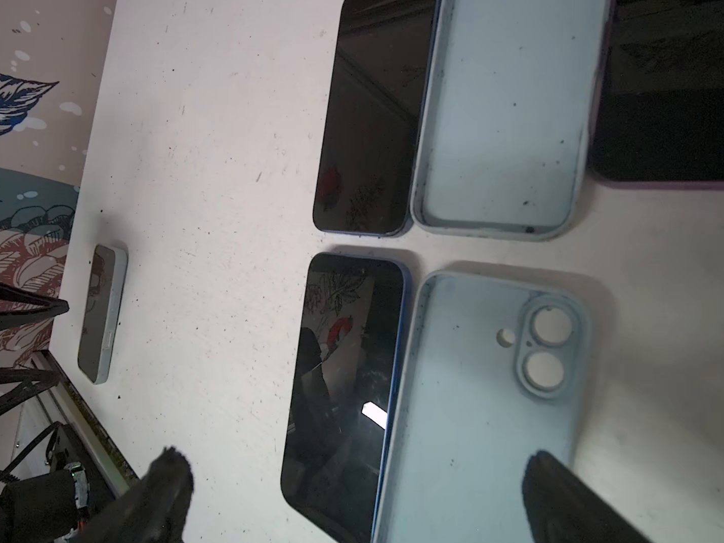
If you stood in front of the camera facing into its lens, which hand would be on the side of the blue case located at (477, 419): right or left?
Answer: Left.
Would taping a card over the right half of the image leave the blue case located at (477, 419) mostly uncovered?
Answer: No.
